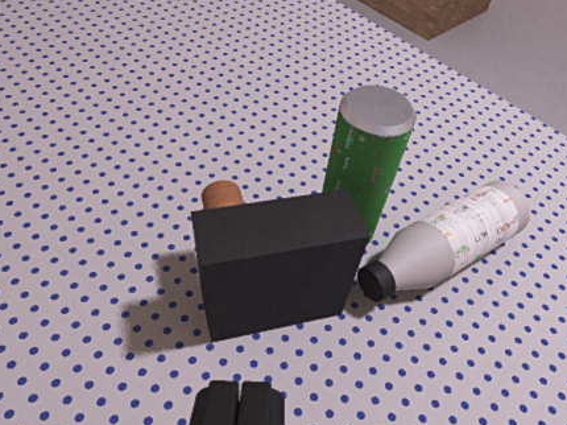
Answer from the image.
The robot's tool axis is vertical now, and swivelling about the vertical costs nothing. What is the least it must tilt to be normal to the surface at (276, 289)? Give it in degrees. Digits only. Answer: 90
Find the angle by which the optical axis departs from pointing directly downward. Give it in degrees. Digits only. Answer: 42
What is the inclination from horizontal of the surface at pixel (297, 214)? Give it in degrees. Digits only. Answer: 0
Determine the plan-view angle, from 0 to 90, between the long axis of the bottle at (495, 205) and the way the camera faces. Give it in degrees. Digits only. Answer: 52
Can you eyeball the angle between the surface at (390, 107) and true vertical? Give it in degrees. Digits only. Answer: 90
